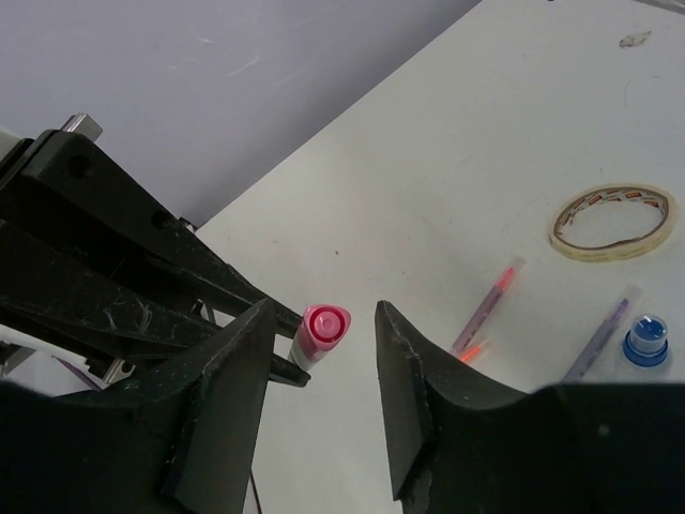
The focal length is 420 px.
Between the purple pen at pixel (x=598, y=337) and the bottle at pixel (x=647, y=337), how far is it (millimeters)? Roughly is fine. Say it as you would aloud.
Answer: one hundred twenty-eight millimetres
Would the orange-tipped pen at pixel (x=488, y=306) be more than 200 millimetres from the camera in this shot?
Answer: yes
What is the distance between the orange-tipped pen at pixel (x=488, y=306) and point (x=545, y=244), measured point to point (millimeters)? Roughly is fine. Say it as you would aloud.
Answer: eighty-eight millimetres
